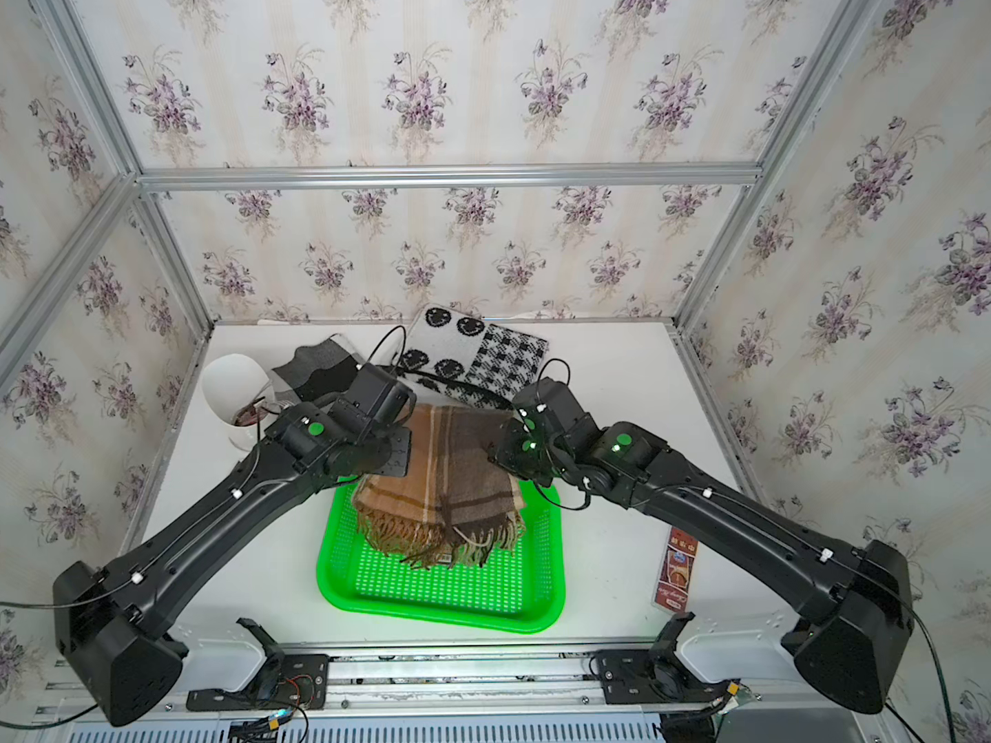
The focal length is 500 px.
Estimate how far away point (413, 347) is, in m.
1.127
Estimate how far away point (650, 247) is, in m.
1.128
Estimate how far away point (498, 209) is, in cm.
105.7
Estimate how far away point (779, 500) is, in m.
0.963
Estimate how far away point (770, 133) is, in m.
0.927
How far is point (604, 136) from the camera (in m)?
0.950
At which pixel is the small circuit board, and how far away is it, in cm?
(251, 730), 72.1 cm
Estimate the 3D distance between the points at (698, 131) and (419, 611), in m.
0.967
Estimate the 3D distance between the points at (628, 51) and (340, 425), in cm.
79.4
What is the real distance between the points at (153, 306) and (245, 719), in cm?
79.0
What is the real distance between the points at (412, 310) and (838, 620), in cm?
98.1
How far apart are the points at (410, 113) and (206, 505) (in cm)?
76.1
